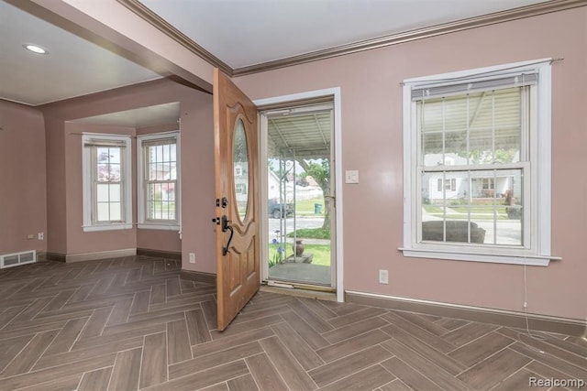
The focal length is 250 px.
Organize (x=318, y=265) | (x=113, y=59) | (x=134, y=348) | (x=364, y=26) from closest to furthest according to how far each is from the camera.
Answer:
1. (x=134, y=348)
2. (x=364, y=26)
3. (x=113, y=59)
4. (x=318, y=265)

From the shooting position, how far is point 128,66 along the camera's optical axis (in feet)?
9.13

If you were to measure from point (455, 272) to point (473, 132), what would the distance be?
1248 millimetres

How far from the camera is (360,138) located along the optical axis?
2.43 m

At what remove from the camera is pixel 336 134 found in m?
2.51

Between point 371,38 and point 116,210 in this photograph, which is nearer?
point 371,38

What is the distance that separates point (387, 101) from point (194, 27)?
1.83 meters

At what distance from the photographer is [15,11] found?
1.90 metres

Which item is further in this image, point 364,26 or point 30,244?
point 30,244

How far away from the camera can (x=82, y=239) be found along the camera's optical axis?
13.4 feet

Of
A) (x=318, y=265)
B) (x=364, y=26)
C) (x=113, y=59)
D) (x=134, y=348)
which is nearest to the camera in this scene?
(x=134, y=348)

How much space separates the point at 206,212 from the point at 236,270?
1109mm

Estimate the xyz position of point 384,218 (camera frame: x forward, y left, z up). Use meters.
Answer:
(2.37, -0.88, -0.22)

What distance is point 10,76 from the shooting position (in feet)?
9.76

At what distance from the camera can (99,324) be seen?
6.95 ft

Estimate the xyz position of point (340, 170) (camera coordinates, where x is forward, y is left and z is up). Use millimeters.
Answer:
(2498, -477, 250)

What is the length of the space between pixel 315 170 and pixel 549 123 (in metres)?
2.27

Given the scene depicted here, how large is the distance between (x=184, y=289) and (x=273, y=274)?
109 centimetres

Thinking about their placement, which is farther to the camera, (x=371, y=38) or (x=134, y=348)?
(x=371, y=38)

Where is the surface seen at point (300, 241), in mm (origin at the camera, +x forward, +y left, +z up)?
(3902, -109, -724)

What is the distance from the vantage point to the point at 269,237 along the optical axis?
303 cm

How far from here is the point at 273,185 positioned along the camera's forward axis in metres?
3.24

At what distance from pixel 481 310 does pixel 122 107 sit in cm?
486
